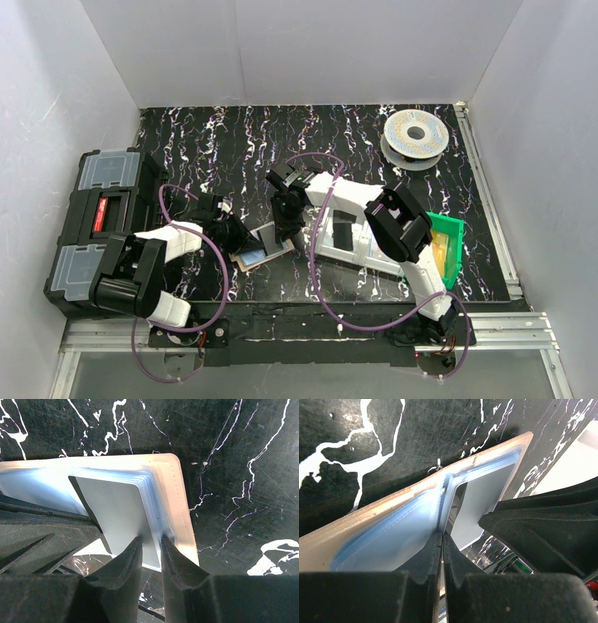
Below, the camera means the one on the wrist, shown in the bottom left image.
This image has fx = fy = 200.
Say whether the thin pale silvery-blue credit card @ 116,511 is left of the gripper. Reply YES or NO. YES
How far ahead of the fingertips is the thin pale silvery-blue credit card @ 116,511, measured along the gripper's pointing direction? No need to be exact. 1cm.
